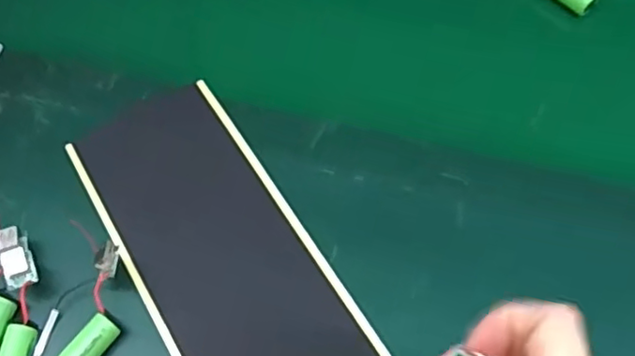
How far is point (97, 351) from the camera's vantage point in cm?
34.7

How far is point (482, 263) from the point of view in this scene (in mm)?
408

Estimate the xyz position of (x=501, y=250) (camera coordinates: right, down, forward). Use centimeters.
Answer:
(11.1, 4.6, 41.4)

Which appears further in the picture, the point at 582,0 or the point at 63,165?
the point at 582,0

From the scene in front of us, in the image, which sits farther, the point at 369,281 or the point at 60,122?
the point at 60,122

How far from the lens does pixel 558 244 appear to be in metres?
0.424

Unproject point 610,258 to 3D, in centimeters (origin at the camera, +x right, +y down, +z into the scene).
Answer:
(17.7, 5.1, 42.2)

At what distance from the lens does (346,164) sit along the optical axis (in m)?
0.436

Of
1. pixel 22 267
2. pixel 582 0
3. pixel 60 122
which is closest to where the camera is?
pixel 22 267

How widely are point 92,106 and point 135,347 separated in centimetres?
18.0

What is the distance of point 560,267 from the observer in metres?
0.416

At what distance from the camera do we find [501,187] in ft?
1.429

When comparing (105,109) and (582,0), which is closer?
(105,109)

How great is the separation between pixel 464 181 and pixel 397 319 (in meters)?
0.106

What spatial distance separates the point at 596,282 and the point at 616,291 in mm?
12

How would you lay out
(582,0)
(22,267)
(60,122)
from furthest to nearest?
(582,0)
(60,122)
(22,267)

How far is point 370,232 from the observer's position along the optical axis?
411 millimetres

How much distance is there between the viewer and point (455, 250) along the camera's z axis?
16.10 inches

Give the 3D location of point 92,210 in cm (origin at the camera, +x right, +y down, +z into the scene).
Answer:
(-15.0, 2.2, 40.4)

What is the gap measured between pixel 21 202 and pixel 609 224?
384mm

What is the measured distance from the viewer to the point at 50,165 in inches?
16.41

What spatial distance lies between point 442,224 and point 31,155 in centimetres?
28.0

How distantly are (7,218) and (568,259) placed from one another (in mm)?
361
